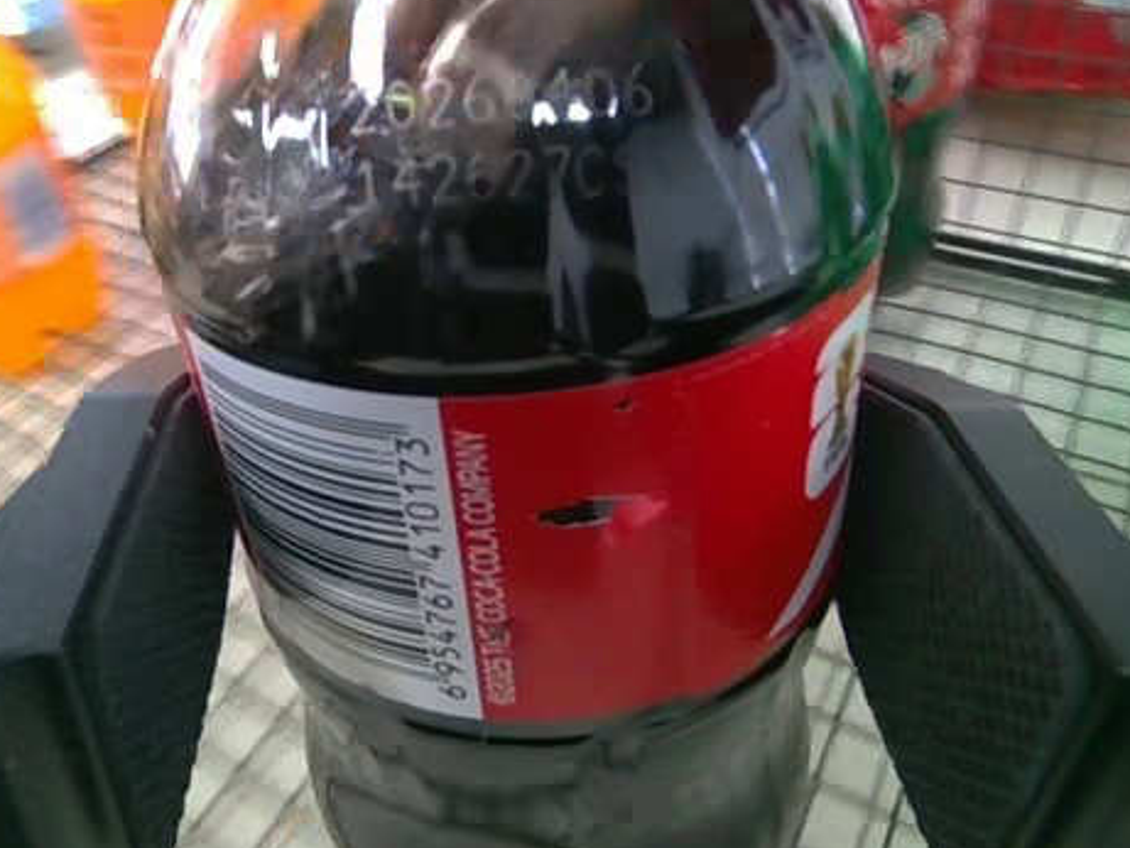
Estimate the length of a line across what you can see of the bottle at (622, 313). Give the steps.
Real size ≈ 4.8 cm
Opposite edges: (175, 313), (866, 313)
Size in pixels = 866 − 175 = 691 px
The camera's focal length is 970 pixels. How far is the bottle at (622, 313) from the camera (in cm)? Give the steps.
Distance from the camera = focal length × real size / size in pixels = 970 × 4.8 / 691 = 6.7 cm
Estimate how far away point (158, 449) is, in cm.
7.4
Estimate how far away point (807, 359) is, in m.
0.06
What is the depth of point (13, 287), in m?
0.27
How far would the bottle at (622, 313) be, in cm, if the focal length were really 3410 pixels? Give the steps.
Distance from the camera = focal length × real size / size in pixels = 3410 × 4.8 / 691 = 23.7 cm
